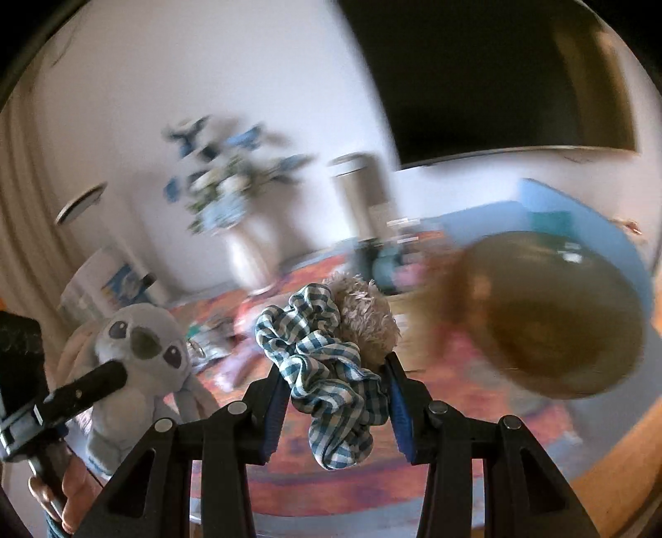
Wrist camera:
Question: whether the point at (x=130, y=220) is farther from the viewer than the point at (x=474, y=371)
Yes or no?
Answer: yes

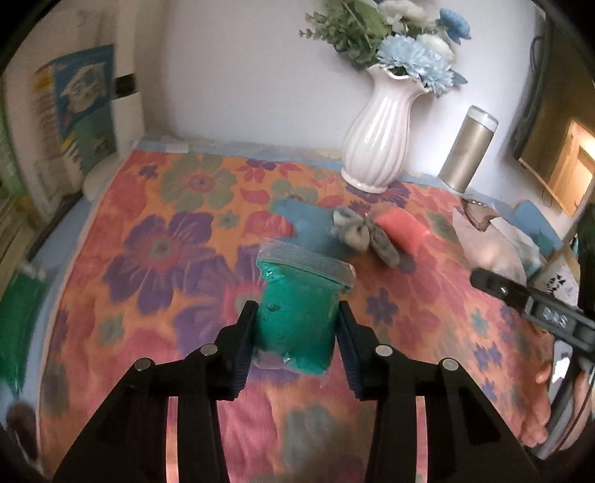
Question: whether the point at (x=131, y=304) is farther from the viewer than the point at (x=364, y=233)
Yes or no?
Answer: no

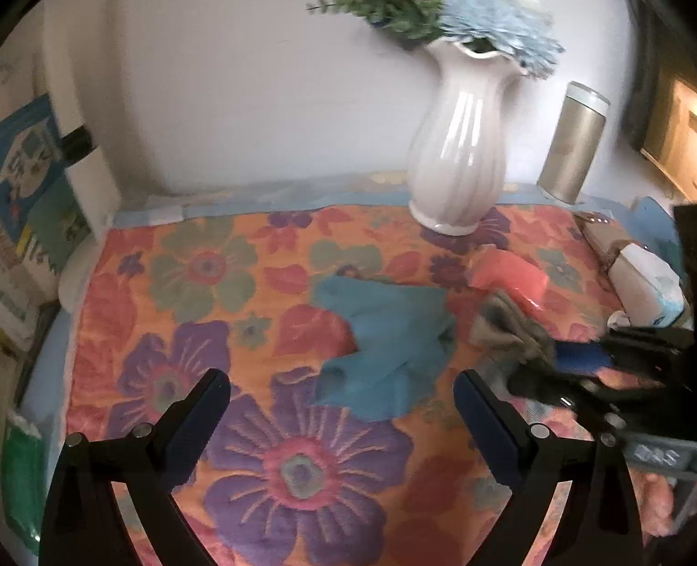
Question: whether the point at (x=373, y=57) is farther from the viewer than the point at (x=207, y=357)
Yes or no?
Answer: yes

